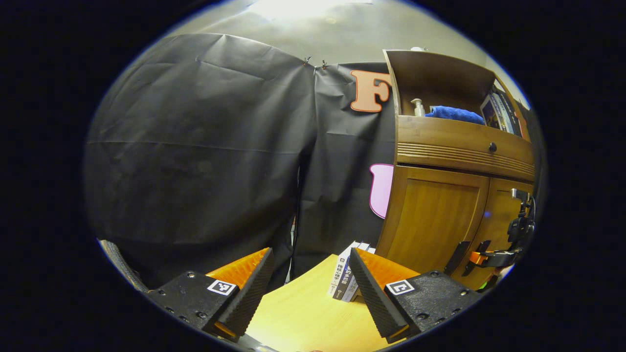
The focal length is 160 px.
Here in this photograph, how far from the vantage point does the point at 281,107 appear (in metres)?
0.625

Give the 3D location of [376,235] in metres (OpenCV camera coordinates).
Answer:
(0.320, 0.344, 0.699)

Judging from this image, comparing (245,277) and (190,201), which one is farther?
(190,201)

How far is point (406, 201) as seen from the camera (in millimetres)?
327

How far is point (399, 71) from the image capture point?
50.5 centimetres

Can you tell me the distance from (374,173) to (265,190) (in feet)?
1.632

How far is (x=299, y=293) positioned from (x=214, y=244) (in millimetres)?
386

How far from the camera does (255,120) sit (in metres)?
0.530

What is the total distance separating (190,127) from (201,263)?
20.46 inches

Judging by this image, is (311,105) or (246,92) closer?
(246,92)

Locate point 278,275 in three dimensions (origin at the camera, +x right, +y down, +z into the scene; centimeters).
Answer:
(-19.3, 61.4, 67.9)

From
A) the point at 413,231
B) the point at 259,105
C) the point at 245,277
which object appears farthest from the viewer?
the point at 259,105

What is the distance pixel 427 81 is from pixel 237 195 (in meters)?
1.048

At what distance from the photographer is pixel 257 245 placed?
0.551 m

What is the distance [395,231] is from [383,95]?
2.755 ft

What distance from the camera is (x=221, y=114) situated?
422mm

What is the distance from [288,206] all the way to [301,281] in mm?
403

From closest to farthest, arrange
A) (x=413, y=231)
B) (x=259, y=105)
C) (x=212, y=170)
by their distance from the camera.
(x=413, y=231)
(x=212, y=170)
(x=259, y=105)

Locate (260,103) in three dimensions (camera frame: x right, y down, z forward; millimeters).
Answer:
(-213, -334, 547)

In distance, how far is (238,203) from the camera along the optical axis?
484 mm

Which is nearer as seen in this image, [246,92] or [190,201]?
[190,201]

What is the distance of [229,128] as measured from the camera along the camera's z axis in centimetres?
45.3

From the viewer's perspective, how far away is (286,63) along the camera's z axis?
652mm
